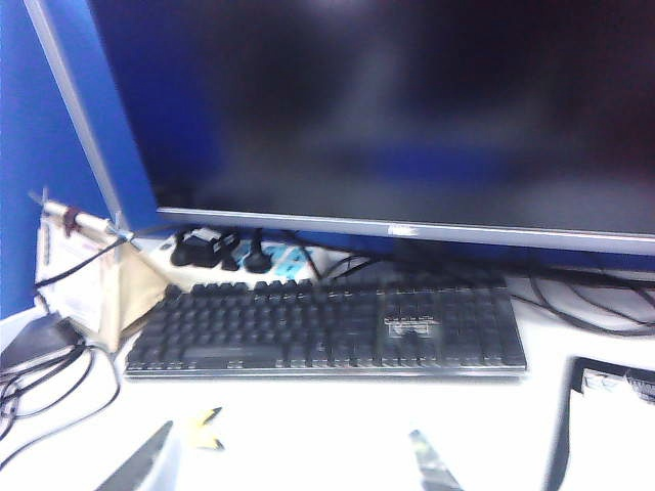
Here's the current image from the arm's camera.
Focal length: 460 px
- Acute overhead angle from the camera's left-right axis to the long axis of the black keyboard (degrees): 8
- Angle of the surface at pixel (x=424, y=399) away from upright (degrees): 90
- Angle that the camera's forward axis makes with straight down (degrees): 59
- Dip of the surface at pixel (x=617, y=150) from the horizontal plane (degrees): 83
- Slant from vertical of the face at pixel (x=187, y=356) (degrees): 78
